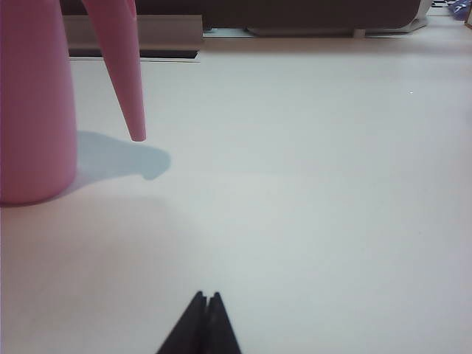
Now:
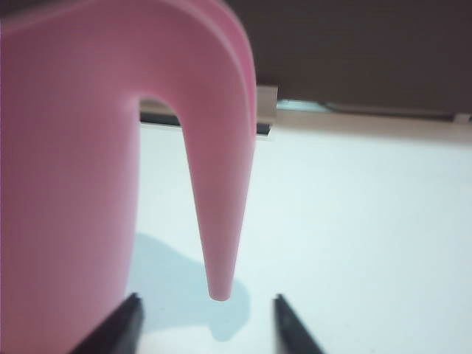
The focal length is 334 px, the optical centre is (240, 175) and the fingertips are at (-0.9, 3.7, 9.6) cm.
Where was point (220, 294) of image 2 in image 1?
[137, 137]
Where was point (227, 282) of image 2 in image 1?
[140, 121]
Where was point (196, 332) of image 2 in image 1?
[130, 178]
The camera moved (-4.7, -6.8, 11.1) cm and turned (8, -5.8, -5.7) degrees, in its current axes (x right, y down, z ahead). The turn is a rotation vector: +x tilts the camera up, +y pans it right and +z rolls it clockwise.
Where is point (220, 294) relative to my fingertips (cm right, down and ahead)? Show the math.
Match in image 1: (137, 137)
Lens distortion: small
With the camera's turn undone = (137, 137) rotated by (-8, 5.8, 5.7) degrees = (175, 176)
Disparity in y = 176 - 294 = -118 px
Pixels from centre = 176 - 175 = 1 px
Depth = (focal length * move down - pixels from centre * move ahead) / disparity = (334 * (-6.8) - 1 * 11.1) / (-118) = (-2271.2 - 11.1) / (-118) = -2282.3 / (-118) = 19.3 cm
Right of the camera = (x - centre x) * depth / focal length = (220 - 240) * 19.3 / 334 = -1.2 cm
Down from the camera = (y - centre y) * depth / focal length = (294 - 175) * 19.3 / 334 = 6.9 cm
Offset = (right, down, depth) - fingertips = (-1.2, 6.9, 19.3) - (-0.9, 3.7, 9.6) = (-0.3, 3.2, 9.7) cm
Is that point where the fingertips would close? no
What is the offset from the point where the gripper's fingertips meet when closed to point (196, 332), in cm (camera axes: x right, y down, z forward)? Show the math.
Match in image 1: (130, 178)
Lens distortion: small
With the camera's turn undone = (130, 178) rotated by (-8, 5.8, 5.7) degrees = (164, 215)
Disparity in y = 215 - 332 = -117 px
Pixels from centre = 215 - 175 = 40 px
Depth = (focal length * move down - pixels from centre * move ahead) / disparity = (334 * (-6.8) - 40 * 11.1) / (-117) = (-2271.2 - 444) / (-117) = -2715.2 / (-117) = 23.2 cm
Right of the camera = (x - centre x) * depth / focal length = (196 - 240) * 23.2 / 334 = -3.1 cm
Down from the camera = (y - centre y) * depth / focal length = (332 - 175) * 23.2 / 334 = 10.9 cm
Offset = (right, down, depth) - fingertips = (-3.1, 10.9, 23.2) - (-0.9, 3.7, 9.6) = (-2.2, 7.2, 13.6) cm
Is that point where the fingertips would close? no
